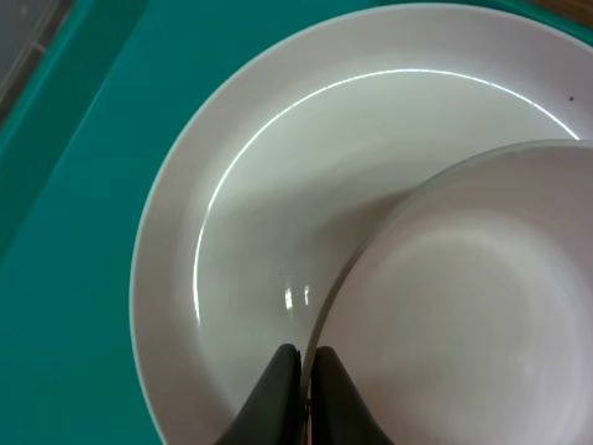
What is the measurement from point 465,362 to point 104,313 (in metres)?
0.135

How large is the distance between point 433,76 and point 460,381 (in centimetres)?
10.9

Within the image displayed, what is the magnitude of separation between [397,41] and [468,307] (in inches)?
3.83

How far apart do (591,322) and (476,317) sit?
3.5 centimetres

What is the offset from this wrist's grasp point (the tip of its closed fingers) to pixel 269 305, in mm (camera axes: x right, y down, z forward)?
(-11, -4, 53)

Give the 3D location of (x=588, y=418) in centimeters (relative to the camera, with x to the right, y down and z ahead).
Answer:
(9.3, 6.3, 12.5)

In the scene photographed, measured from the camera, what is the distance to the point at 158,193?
0.442 feet

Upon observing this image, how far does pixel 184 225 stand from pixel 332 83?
0.075 metres

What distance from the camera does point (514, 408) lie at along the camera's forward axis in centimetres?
13.3

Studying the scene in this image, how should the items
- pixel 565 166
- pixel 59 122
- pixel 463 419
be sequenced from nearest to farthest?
pixel 565 166
pixel 463 419
pixel 59 122

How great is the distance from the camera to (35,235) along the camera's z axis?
0.163 meters

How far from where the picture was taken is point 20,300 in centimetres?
16.1

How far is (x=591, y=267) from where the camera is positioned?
0.410ft

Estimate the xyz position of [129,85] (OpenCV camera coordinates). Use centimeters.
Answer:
(-6.8, -5.6, 16.4)

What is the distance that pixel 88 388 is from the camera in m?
0.156

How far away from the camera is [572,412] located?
128 millimetres

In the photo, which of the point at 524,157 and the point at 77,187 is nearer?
the point at 524,157

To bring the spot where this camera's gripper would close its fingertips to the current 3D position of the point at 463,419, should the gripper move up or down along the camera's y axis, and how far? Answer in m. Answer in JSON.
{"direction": "down", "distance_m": 0.032}

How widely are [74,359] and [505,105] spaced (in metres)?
0.190

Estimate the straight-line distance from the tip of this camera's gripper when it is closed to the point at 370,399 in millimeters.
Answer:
51

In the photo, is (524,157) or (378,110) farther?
(378,110)

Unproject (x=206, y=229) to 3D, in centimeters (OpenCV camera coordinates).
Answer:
(-3.3, 0.2, 14.9)

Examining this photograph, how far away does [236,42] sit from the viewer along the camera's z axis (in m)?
0.161

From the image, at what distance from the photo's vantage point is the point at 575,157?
0.107 metres

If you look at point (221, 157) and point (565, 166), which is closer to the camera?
point (565, 166)

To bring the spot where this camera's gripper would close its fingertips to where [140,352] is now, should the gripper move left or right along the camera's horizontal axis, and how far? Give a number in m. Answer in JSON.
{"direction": "left", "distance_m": 0.051}

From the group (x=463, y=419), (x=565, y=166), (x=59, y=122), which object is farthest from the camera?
(x=59, y=122)
